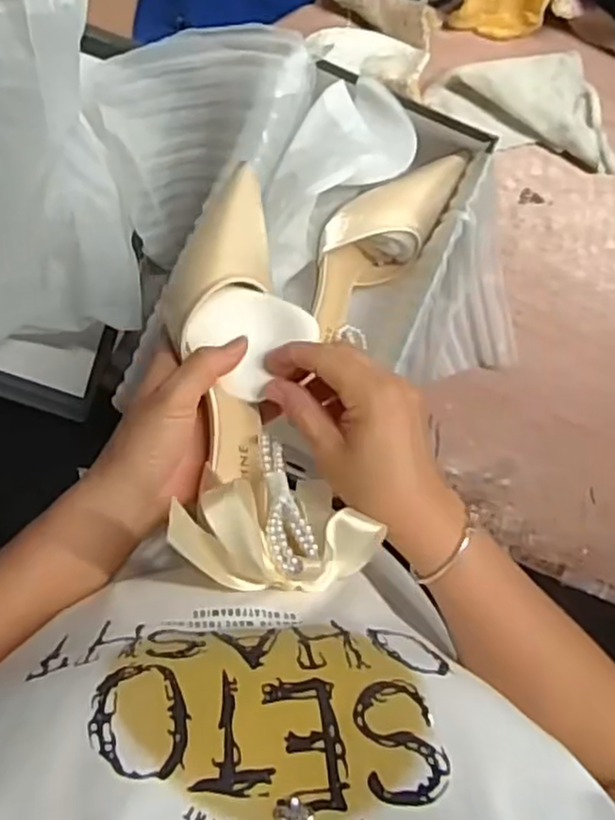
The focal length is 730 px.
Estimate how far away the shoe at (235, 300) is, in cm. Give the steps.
Edges: (222, 184), (350, 576)
Actual size across the view ≈ 24.1 cm
Size in pixels = √((350 − 222)² + (576 − 184)²) = 412 px
Depth = focal length × actual size ÷ size in pixels = 730 × 24.1 ÷ 412 = 42.7 cm
